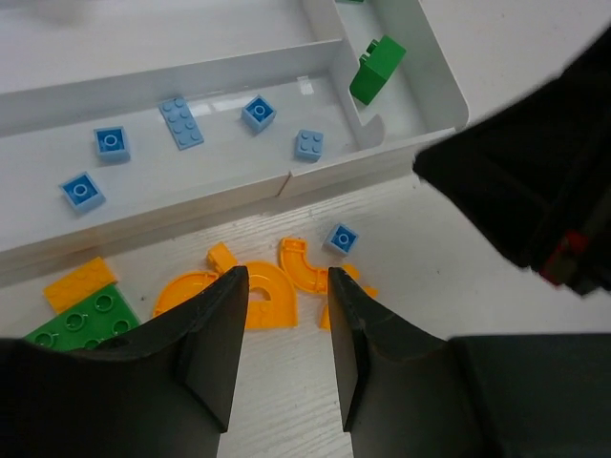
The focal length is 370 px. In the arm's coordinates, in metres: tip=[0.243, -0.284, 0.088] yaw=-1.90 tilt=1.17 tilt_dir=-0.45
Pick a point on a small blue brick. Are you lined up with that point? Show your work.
Small blue brick: at (181, 123)
Where the gripper would land, going straight down: (264, 294)
Gap right in the picture ≈ -0.055 m
Gap up in the picture ≈ 0.104 m
Picture right, in the arm's axes = (cos(yaw), sin(yaw)) = (cos(-1.90), sin(-1.90)) = (-0.323, -0.946)
Picture up, in the arm's axes = (-sin(yaw), cos(yaw)) = (0.946, -0.323)
Move = gap right · picture right + gap up · picture up = -0.055 · (-0.323, -0.946) + 0.104 · (0.946, -0.323) = (0.116, 0.018) m
Target = tip + move = (0.243, -0.284) + (0.116, 0.018) = (0.359, -0.266) m
Length of the move = √(0.116² + 0.018²) = 0.117 m
Lined up (within 0.02 m)? 0.117 ≥ 0.02, so no
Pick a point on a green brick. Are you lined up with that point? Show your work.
Green brick: at (102, 317)
Where the gripper would land, going straight down: (264, 294)
Gap right in the picture ≈ -0.085 m
Gap up in the picture ≈ -0.013 m
Picture right, in the arm's axes = (cos(yaw), sin(yaw)) = (cos(-1.90), sin(-1.90)) = (-0.323, -0.946)
Picture up, in the arm's axes = (-sin(yaw), cos(yaw)) = (0.946, -0.323)
Move = gap right · picture right + gap up · picture up = -0.085 · (-0.323, -0.946) + (-0.013) · (0.946, -0.323) = (0.015, 0.085) m
Target = tip + move = (0.243, -0.284) + (0.015, 0.085) = (0.258, -0.199) m
Length of the move = √(0.015² + 0.085²) = 0.086 m
Lined up (within 0.02 m)? 0.086 ≥ 0.02, so no
